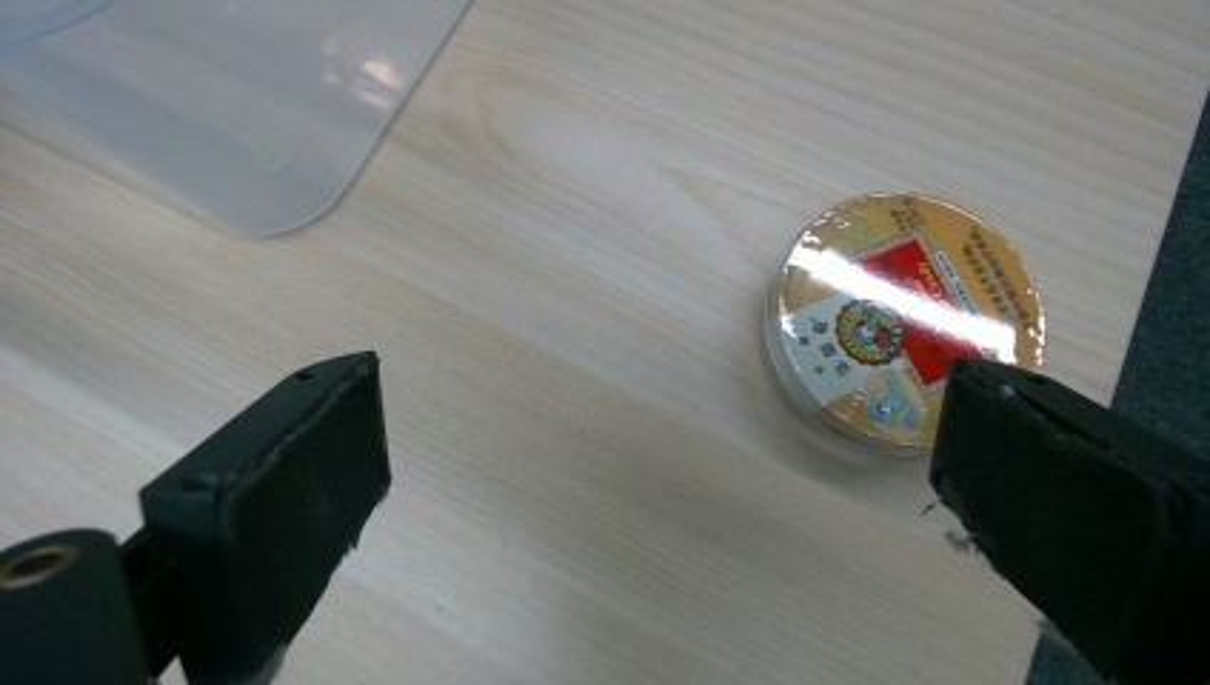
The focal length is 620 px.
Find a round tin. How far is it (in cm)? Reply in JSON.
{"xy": [906, 292], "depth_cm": 16.3}
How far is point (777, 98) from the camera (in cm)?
20.5
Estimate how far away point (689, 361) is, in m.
0.184
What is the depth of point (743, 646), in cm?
16.4
